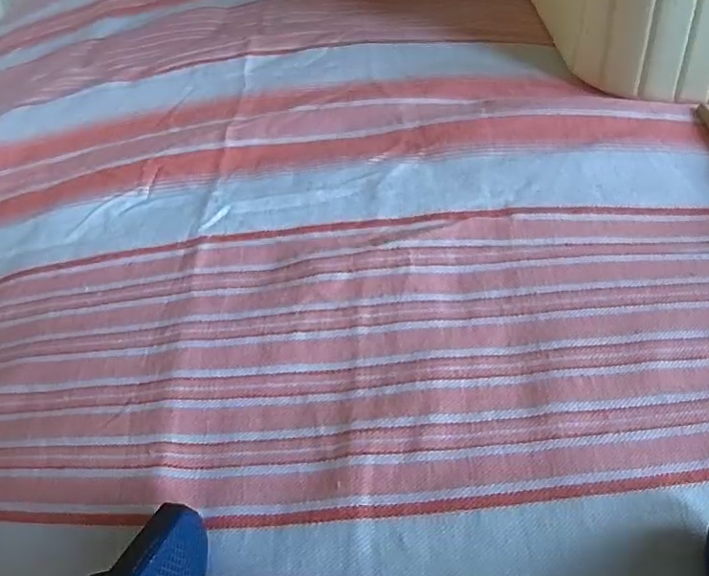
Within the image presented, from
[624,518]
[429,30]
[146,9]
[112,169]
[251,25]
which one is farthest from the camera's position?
[146,9]

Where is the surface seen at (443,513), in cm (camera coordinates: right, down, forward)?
(1.6, 4.3, 10.7)

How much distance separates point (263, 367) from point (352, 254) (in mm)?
39

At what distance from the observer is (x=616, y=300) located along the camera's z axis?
0.133 metres

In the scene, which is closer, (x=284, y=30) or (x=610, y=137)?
(x=610, y=137)

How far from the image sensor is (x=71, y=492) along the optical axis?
0.120m

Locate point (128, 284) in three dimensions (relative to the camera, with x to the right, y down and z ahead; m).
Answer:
(-0.064, -0.002, 0.159)

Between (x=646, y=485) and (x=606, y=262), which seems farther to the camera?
(x=606, y=262)

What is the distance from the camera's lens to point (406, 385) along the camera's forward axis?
127 mm

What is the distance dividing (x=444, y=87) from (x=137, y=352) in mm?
136

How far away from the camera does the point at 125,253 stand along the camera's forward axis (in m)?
0.168

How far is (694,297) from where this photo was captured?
130 millimetres

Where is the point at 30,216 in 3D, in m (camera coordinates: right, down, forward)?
(-0.118, -0.028, 0.190)

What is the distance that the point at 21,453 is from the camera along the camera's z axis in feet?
0.422

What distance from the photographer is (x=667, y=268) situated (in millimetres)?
138

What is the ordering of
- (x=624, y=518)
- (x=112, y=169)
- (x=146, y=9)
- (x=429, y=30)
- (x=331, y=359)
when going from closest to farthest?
(x=624, y=518) → (x=331, y=359) → (x=112, y=169) → (x=429, y=30) → (x=146, y=9)

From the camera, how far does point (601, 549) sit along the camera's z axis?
9.6 cm

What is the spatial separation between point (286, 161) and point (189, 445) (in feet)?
0.316

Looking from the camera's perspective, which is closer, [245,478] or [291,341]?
[245,478]

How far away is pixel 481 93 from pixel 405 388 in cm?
12.1

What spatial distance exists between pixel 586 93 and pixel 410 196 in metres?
0.085

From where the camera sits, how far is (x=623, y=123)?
0.587ft

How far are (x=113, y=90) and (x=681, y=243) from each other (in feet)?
0.766
